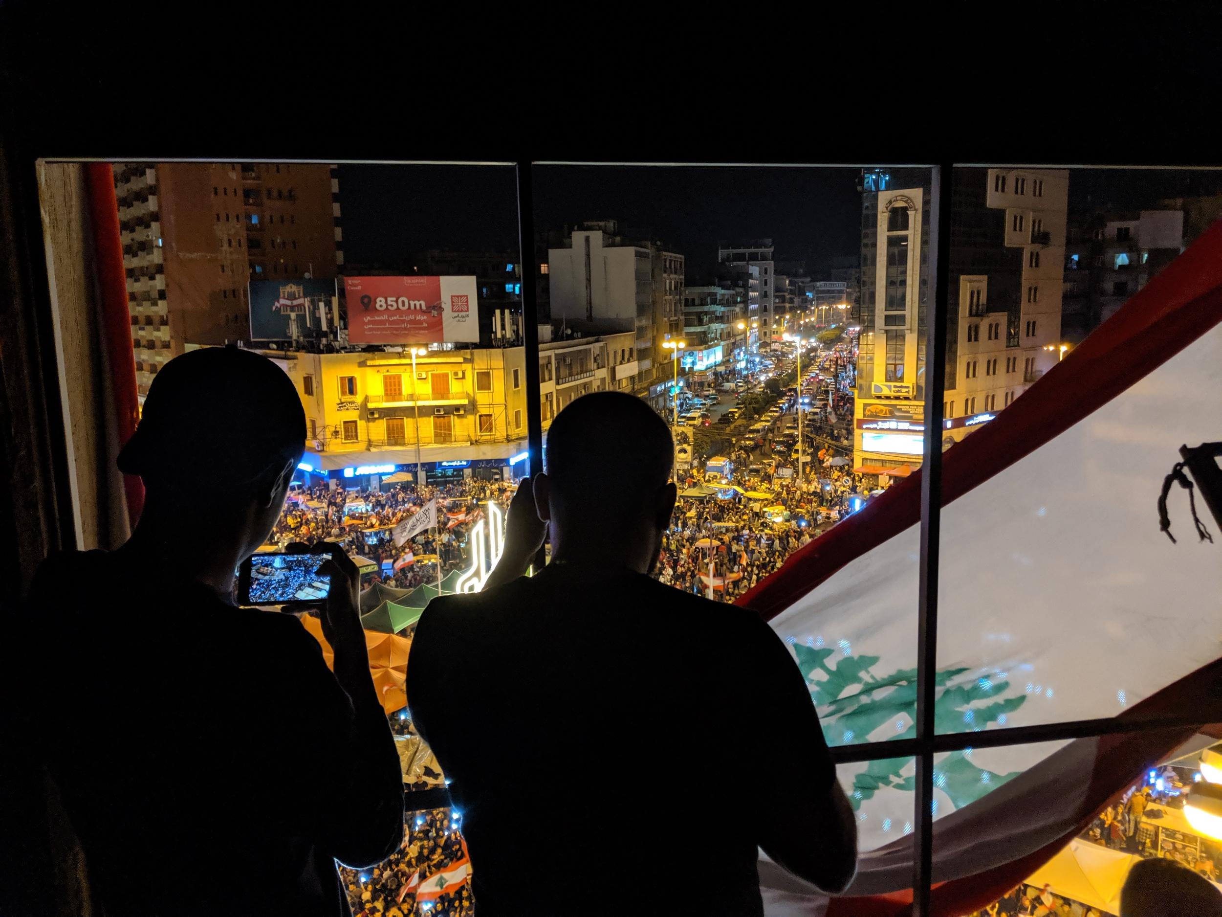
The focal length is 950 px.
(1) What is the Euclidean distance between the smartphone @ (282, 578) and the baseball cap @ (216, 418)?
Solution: 0.25 metres
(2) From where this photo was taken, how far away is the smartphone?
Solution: The depth is 1.35 metres.
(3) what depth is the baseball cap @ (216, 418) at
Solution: 1.25 metres from the camera.
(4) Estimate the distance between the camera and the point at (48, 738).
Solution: I'd estimate 1.22 metres.
